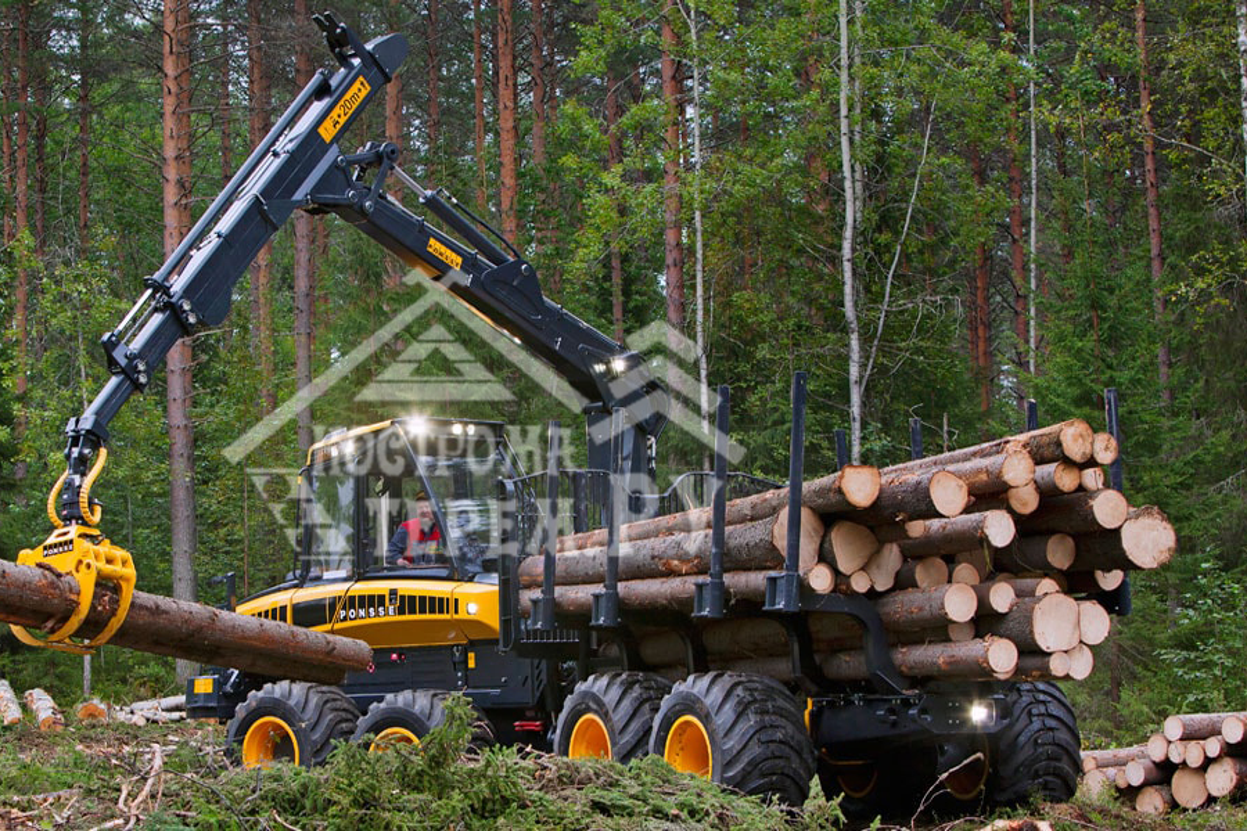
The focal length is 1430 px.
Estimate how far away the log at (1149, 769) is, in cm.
1073.4
